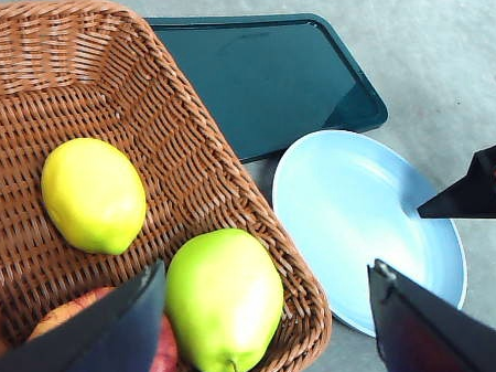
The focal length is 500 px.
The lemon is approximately 6.0 cm in width.
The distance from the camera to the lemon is 28.9 cm.
